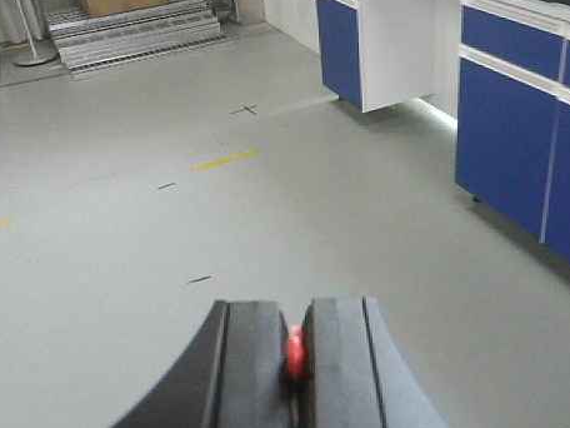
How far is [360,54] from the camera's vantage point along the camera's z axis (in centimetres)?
233.9

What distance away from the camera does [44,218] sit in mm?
2181

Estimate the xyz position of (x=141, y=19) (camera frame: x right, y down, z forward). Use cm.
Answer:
(-87.5, -119.2, 375.6)

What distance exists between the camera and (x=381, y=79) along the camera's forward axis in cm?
242.0

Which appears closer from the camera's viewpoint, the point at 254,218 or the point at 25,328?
the point at 25,328

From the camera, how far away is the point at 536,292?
1616 millimetres

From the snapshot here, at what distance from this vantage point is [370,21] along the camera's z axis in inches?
89.71

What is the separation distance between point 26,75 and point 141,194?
1774mm

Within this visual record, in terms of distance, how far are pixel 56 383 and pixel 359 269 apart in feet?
2.738

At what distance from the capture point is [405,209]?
200.0 cm

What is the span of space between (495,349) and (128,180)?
1470 millimetres

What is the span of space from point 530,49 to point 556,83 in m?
0.111

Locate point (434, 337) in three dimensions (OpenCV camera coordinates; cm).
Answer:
(36.4, 30.0, 152.0)

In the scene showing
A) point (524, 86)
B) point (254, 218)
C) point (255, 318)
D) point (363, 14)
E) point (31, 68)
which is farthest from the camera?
point (31, 68)

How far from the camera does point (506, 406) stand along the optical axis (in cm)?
133.5

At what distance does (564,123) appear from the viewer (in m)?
1.439

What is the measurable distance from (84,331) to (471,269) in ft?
3.482

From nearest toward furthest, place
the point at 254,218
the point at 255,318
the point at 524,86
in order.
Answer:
the point at 255,318
the point at 524,86
the point at 254,218

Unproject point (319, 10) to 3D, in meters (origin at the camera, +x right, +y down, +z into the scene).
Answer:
(0.145, -0.855, 2.562)

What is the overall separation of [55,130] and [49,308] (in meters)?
1.301

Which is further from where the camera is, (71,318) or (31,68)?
(31,68)

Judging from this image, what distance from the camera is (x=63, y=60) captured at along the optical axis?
349.4 centimetres
